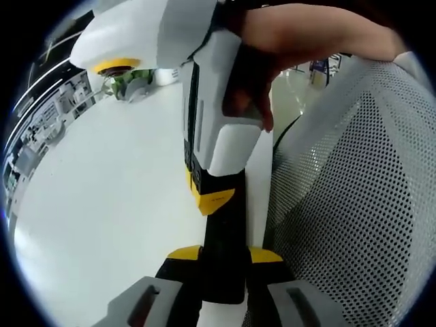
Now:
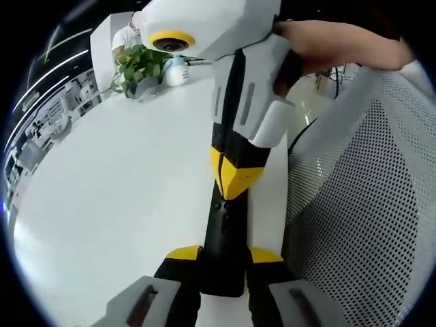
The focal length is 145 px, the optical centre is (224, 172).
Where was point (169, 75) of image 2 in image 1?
[159, 75]
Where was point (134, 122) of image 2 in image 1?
[124, 124]
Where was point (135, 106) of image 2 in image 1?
[126, 108]
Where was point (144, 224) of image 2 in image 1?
[131, 226]
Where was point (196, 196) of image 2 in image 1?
[179, 198]
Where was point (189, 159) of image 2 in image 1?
[174, 160]
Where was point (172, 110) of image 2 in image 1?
[159, 110]
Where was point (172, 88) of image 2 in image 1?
[161, 87]
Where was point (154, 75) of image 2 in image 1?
[143, 76]
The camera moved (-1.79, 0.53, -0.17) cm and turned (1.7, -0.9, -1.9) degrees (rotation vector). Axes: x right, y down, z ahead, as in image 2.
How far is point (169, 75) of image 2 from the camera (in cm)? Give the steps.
In image 1: (159, 75)
Lens distortion: too large to triangulate
Estimated depth ≈ 44.0 cm
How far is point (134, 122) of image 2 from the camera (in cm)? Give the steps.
In image 1: (124, 124)
Lens distortion: too large to triangulate
Estimated depth ≈ 26.4 cm
